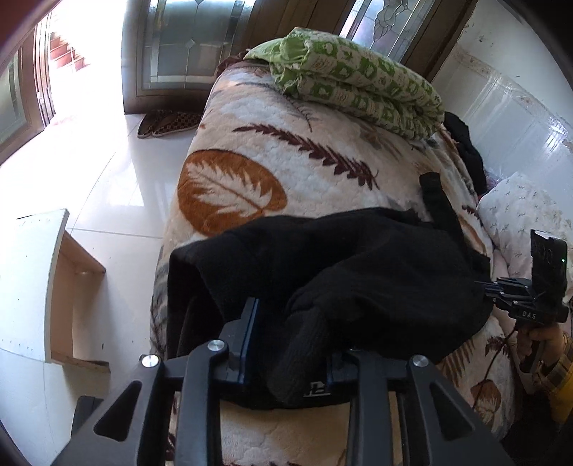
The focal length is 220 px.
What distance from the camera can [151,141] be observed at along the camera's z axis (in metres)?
0.786

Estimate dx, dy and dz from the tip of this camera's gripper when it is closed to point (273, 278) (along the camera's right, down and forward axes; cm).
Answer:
(-0.5, -1.6, 0.2)

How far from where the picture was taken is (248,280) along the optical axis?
125 mm

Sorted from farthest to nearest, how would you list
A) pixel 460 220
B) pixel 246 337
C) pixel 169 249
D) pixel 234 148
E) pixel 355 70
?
1. pixel 460 220
2. pixel 355 70
3. pixel 234 148
4. pixel 169 249
5. pixel 246 337

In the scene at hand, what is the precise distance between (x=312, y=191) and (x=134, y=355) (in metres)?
0.550

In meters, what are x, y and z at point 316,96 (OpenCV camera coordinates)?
(0.066, -0.296, 0.358)

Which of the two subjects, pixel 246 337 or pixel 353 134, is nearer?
pixel 246 337

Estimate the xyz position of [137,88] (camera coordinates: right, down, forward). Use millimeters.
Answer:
(-785, -856, 754)

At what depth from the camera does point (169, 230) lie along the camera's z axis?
7.78 inches

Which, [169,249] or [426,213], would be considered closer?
[169,249]

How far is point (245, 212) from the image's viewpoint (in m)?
0.208

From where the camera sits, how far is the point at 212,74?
810mm

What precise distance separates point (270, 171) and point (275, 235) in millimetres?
123

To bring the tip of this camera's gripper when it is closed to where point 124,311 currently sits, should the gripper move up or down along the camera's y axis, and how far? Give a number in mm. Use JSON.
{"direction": "down", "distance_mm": 137}

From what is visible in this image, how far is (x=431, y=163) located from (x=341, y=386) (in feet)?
2.014

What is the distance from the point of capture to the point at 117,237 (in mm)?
545

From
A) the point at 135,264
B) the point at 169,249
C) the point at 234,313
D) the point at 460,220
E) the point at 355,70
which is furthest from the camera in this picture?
the point at 135,264

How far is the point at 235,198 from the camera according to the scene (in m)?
0.214

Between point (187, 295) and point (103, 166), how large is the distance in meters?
0.937

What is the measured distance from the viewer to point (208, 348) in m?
0.071

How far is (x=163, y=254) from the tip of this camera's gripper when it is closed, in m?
0.129

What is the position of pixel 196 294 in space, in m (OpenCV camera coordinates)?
(-0.055, 0.030, 0.131)

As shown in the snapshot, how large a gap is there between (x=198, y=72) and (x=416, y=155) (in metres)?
1.053

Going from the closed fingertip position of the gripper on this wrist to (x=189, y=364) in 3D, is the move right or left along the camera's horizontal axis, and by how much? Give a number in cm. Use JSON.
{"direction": "left", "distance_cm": 3.1}

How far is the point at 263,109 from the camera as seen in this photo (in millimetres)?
315

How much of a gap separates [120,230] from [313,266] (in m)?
0.680
